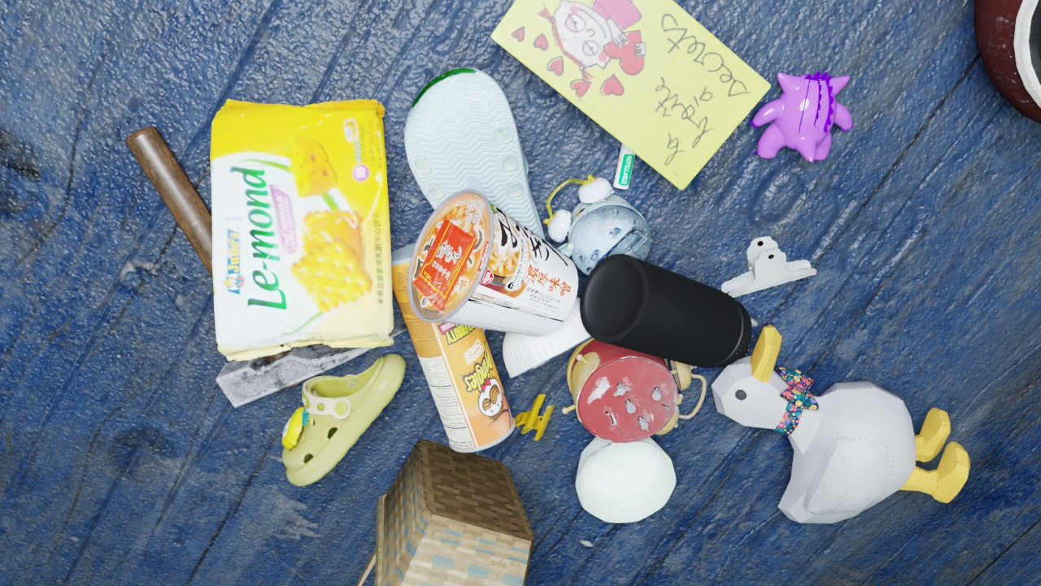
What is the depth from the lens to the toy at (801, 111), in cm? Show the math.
Opposite edges: (751, 121), (852, 122)
True span across the view ≈ 9.9 cm
Apparent span = √((852 − 751)² + (122 − 121)²) = 101 px
Focal length ≈ 750 px
Depth = focal length × true span / apparent span = 750 × 9.9 / 101 = 73.5 cm
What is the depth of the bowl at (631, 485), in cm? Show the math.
Opposite edges: (574, 482), (676, 482)
True span across the view ≈ 12.1 cm
Apparent span = 676 − 574 = 102 px
Depth = focal length × true span / apparent span = 750 × 12.1 / 102 = 89.0 cm
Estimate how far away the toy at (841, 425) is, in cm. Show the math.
Opposite edges: (713, 382), (952, 500)
True span across the view ≈ 30.2 cm
Apparent span = √((952 − 713)² + (500 − 382)²) = 267 px
Depth = focal length × true span / apparent span = 750 × 30.2 / 267 = 84.8 cm
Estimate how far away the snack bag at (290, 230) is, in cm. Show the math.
Opposite edges: (283, 104), (283, 352)
True span across the view ≈ 23.1 cm
Apparent span = 352 − 104 = 248 px
Depth = focal length × true span / apparent span = 750 × 23.1 / 248 = 69.9 cm
